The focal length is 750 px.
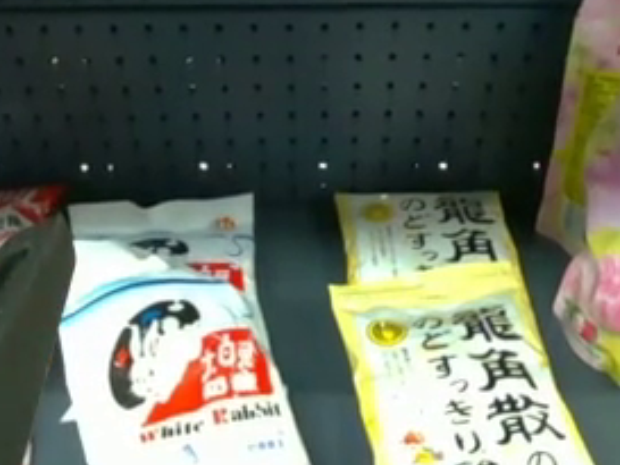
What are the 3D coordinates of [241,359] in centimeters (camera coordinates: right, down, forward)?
(-3.4, 6.2, 35.8)

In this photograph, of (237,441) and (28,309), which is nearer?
(28,309)

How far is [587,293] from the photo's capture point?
40.4 centimetres

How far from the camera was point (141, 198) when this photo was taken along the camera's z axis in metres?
0.503

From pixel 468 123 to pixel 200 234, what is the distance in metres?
0.179

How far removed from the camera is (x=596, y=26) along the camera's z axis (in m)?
0.400

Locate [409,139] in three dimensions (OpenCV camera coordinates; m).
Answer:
(0.061, -0.058, 0.478)

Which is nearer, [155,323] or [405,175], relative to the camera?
[155,323]

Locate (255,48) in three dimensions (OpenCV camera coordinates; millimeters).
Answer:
(-33, -105, 436)

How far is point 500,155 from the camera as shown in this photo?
0.487 m

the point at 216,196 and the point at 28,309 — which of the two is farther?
the point at 216,196

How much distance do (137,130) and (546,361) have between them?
0.913ft

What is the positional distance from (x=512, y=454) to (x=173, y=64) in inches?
11.16

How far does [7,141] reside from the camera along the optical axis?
473 mm

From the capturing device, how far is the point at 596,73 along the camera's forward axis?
15.93 inches

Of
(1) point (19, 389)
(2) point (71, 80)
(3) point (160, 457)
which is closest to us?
(1) point (19, 389)

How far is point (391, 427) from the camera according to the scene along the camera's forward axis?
36.5 cm

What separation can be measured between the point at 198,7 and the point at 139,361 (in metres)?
0.199

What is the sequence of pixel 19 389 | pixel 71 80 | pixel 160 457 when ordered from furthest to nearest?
pixel 71 80 → pixel 160 457 → pixel 19 389

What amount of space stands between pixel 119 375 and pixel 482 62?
0.270 m

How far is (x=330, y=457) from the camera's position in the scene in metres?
0.369

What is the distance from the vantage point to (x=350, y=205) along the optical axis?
487mm
